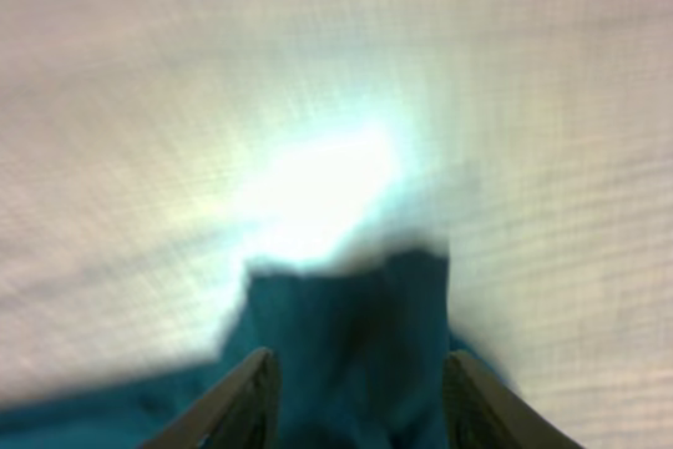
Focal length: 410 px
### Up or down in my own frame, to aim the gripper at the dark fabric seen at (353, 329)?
down

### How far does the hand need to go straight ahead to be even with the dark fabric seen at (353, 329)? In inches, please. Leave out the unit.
4.2

